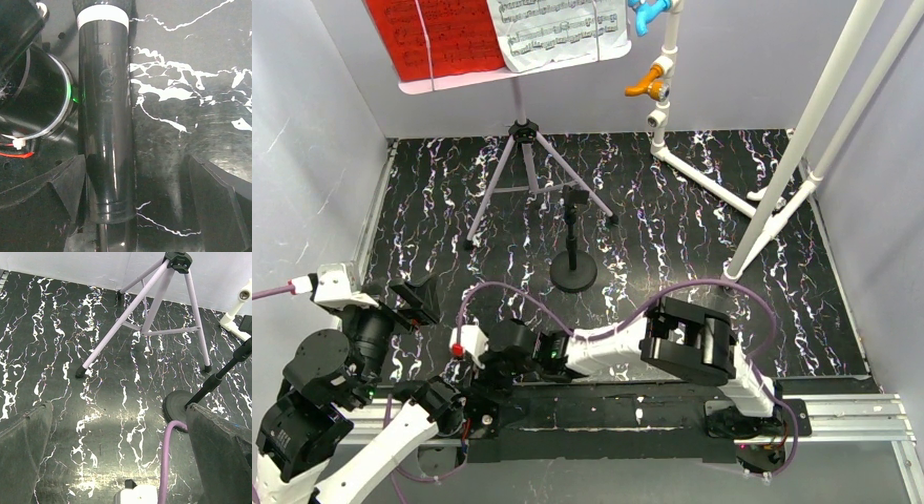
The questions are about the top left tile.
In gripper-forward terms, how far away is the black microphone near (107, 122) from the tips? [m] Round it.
~0.02m
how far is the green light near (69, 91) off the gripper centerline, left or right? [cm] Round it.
5cm to the left
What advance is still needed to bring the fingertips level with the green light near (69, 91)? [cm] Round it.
~4cm
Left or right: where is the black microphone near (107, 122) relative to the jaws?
left
